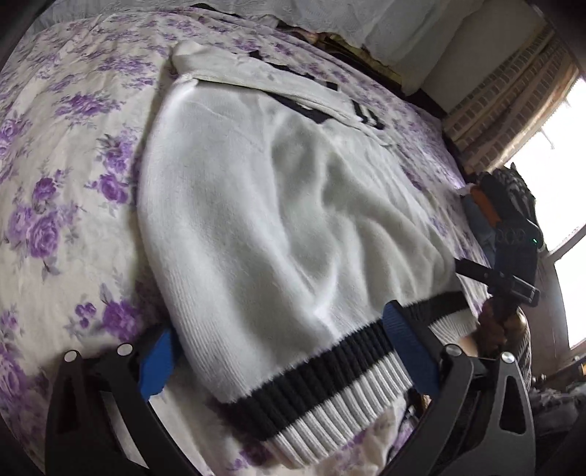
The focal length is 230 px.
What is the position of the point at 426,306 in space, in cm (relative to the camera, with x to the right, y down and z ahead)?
(11.4, 5.5, 15.8)

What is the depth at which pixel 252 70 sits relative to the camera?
9.14 inches

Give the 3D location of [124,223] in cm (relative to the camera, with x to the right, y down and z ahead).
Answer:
(-8.6, -0.9, 9.4)

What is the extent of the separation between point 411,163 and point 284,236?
363 millimetres

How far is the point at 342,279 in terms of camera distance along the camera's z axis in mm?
144

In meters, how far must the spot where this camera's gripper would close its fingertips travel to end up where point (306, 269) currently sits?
0.020

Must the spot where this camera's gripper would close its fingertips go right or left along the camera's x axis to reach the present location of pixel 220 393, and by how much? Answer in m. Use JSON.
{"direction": "left", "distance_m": 0.031}

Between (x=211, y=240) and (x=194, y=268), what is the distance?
0.062 feet

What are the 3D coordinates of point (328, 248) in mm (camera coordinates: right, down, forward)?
(26, 6, 150)

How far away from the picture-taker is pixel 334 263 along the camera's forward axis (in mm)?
145

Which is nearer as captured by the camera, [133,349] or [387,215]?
[133,349]

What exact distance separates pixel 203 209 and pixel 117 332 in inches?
3.16

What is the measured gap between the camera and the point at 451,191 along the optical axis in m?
0.482

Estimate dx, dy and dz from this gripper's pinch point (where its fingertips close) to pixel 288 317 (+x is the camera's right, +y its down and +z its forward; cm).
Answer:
(-0.1, 0.5, -2.0)

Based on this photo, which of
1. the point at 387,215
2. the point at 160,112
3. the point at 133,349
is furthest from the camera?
the point at 387,215

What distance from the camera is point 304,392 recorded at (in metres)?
0.090

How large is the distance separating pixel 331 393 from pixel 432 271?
16.0 centimetres

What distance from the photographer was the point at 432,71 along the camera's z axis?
684mm

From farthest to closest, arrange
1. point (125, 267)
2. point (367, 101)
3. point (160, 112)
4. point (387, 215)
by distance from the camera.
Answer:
1. point (367, 101)
2. point (387, 215)
3. point (160, 112)
4. point (125, 267)

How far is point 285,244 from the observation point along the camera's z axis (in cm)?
13.8

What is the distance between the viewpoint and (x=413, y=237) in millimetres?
196

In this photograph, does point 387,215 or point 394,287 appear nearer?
point 394,287

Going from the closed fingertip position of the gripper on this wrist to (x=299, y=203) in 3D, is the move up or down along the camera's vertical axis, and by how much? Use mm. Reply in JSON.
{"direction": "up", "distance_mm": 61}

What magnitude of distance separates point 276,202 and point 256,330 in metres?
0.086

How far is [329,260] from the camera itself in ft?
0.476

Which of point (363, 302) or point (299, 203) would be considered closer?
point (363, 302)

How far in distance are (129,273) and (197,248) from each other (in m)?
0.038
